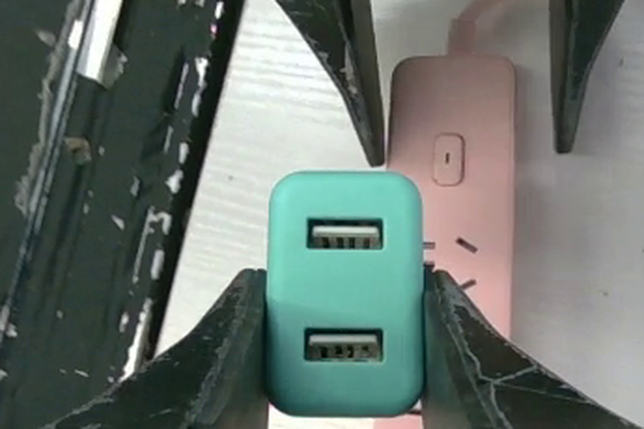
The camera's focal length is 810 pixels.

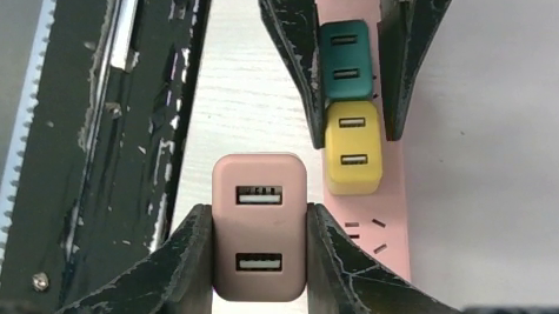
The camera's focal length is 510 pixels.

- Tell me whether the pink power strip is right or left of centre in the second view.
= right
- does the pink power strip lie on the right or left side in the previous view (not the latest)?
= right
